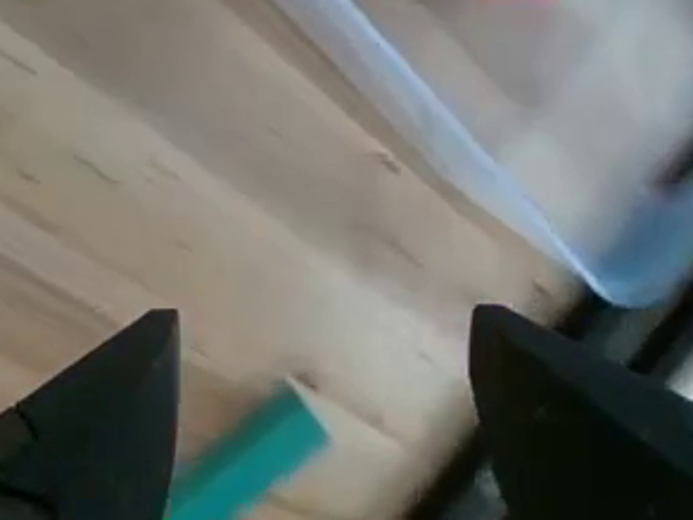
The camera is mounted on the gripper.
the point at (x=285, y=77) distance from viewpoint (inches): 10.0
the point at (x=630, y=74) distance from viewpoint (inches): 12.6
the point at (x=528, y=485) distance from viewpoint (inches): 3.6
